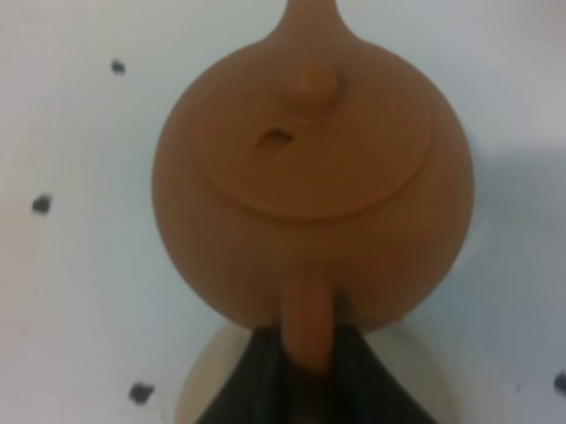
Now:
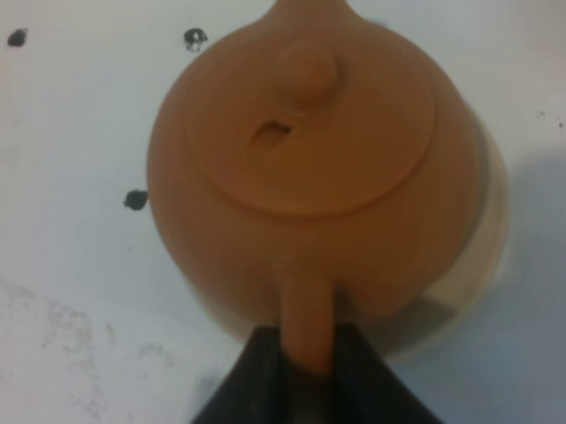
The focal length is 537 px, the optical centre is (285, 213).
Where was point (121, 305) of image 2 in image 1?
out of view
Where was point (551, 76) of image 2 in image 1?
[517, 336]
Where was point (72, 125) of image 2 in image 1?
[90, 307]
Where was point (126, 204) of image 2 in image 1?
[132, 398]
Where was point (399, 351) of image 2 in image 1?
out of view
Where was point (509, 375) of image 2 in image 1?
out of view
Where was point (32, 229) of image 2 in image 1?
[44, 409]
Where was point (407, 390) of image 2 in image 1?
on the gripper
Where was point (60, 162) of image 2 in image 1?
[75, 344]
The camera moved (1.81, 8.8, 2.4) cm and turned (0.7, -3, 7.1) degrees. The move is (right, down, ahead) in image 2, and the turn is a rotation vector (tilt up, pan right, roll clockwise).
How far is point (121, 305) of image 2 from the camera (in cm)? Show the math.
In image 1: out of view, so can't triangulate
Depth: about 18.7 cm
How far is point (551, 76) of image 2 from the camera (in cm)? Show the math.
In image 1: (517, 336)
Lens distortion: small
With the camera's turn undone = (517, 336) rotated by (-0.7, 3, -7.1) degrees = (566, 314)
Shift in y = 314 - 76 = 238 px
Pixels from centre = 314 - 213 = 101 px
Depth = (focal length * move down - pixels from centre * move ahead) / shift = (537 * 8.8 - 101 * 2.4) / 238 = (4725.6 - 242.4) / 238 = 4483.2 / 238 = 18.8 cm
